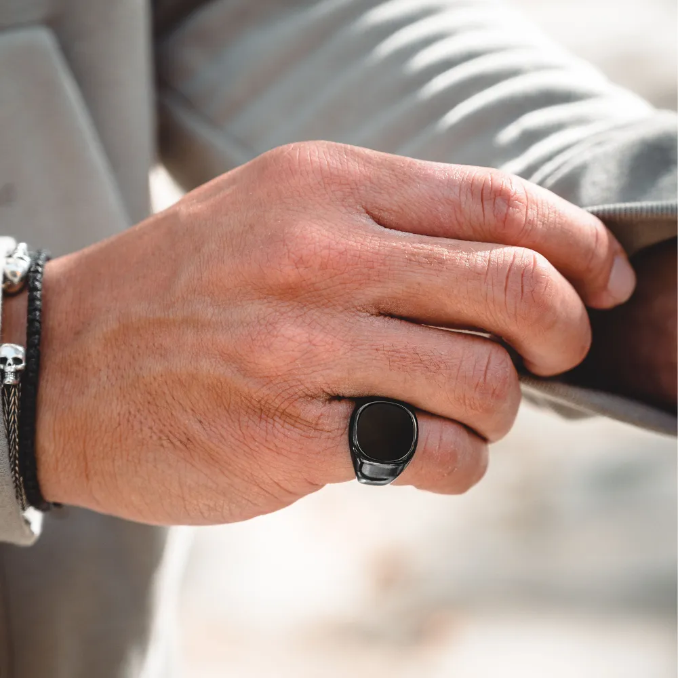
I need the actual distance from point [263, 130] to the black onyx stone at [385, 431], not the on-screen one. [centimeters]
12.7 cm

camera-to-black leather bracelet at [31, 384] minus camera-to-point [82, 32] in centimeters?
-5.5 cm

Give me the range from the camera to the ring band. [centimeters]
26.8 cm

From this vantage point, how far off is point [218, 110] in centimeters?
36.3 cm

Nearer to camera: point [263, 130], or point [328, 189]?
point [328, 189]

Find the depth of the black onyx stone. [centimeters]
27.0 cm

